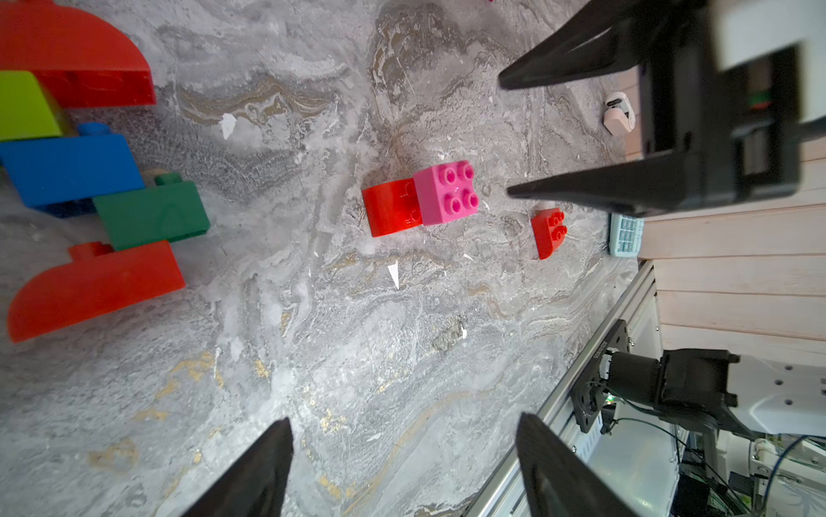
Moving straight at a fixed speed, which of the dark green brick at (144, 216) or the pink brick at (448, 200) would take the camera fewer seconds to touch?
The dark green brick.
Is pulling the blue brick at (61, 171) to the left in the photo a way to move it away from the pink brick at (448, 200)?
Yes.
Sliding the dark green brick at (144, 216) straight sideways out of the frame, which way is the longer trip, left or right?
Right.
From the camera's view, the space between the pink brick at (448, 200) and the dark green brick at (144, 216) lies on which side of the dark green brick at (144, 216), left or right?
Right.
